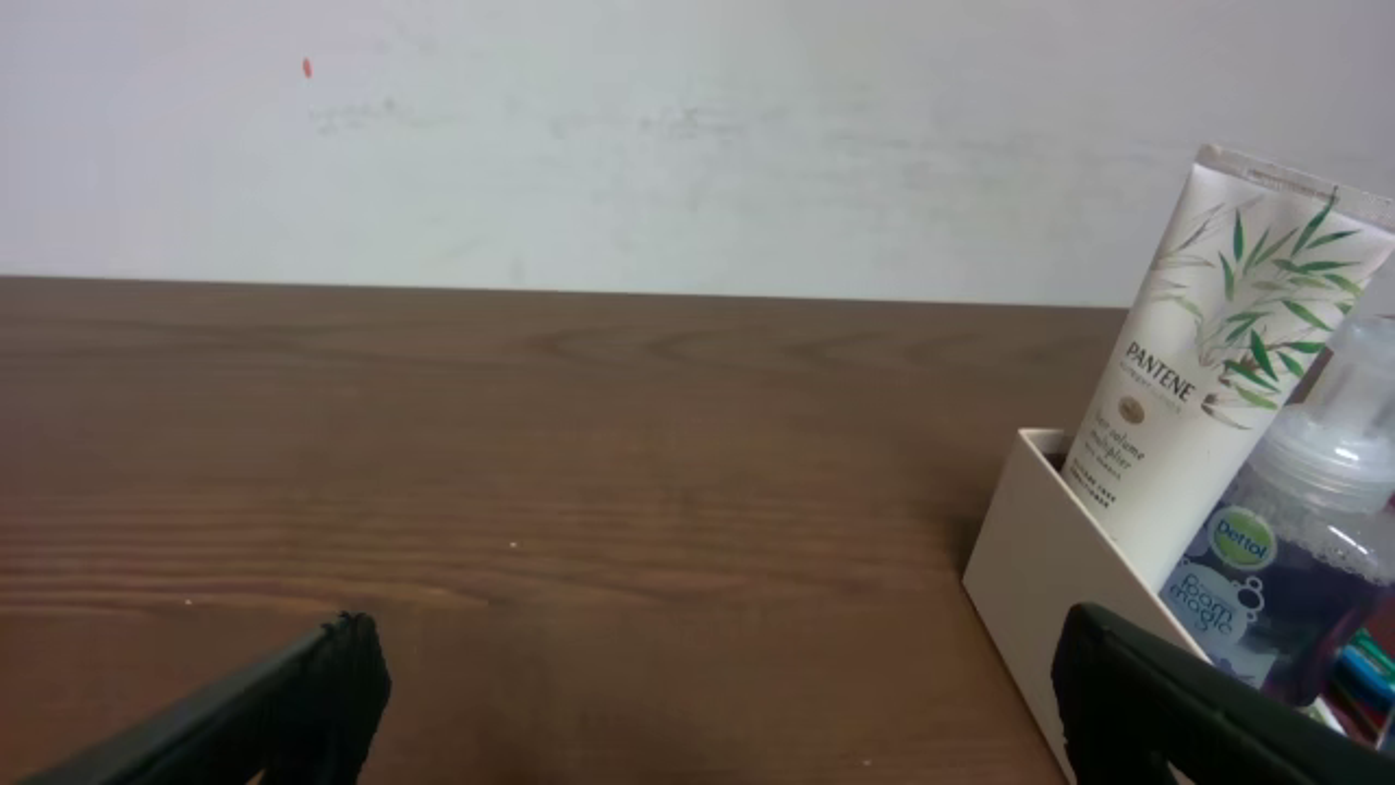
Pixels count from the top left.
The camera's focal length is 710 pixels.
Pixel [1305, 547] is 92 millimetres above the table.
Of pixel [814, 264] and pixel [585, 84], pixel [814, 264] is lower.
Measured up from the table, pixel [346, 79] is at 161 millimetres.
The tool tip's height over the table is 170 millimetres.
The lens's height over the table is 247 millimetres.
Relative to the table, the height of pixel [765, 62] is 193 millimetres.
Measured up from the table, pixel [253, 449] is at 0 millimetres.
